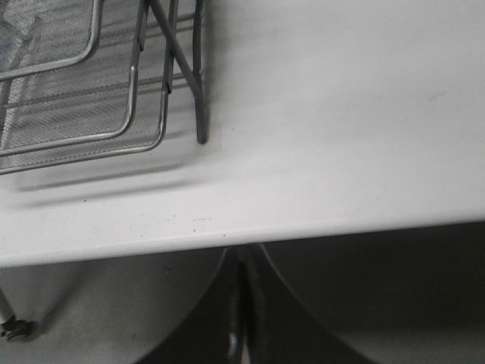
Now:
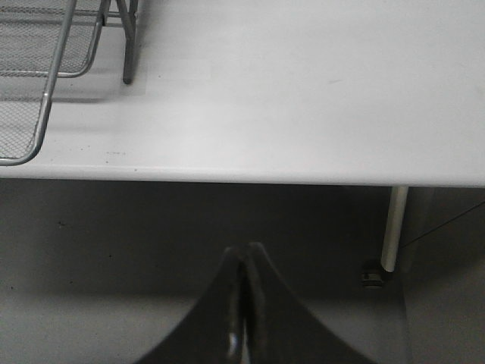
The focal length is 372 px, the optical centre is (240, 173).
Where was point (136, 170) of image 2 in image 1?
[224, 235]
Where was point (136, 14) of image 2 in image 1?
[201, 71]
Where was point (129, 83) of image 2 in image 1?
[204, 142]
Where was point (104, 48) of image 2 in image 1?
[175, 111]
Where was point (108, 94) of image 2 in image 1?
[186, 157]
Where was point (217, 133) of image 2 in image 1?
[305, 181]
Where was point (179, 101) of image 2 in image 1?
[257, 152]
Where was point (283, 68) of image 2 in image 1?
[368, 93]
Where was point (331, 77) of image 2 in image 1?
[430, 92]
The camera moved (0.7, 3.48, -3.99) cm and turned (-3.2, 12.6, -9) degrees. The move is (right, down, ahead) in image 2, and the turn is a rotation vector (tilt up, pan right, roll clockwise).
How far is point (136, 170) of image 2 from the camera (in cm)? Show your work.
Same point in image 1: (224, 235)
Lens distortion: small
Without the rotation = (224, 235) rotated by (3.2, -12.6, 9) degrees = (132, 206)
Disparity in y = 206 - 170 = 36 px
Pixels from centre = 206 - 173 = 33 px
Depth = (focal length * move down - pixels from centre * move ahead) / disparity = (372 * 3.48 - 33 * (-3.99)) / 36 = (1294.56 - (-131.67)) / 36 = 1426.23 / 36 = 39.6 cm
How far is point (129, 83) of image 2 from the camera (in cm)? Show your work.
Same point in image 1: (204, 142)
Lens distortion: small
Without the rotation = (204, 142) rotated by (3.2, -12.6, 9) degrees = (125, 107)
Disparity in y = 107 - 83 = 24 px
Pixels from centre = 107 - 173 = -66 px
Depth = (focal length * move down - pixels from centre * move ahead) / disparity = (372 * 3.48 - (-66) * (-3.99)) / 24 = (1294.56 - 263.34) / 24 = 1031.22 / 24 = 43.0 cm
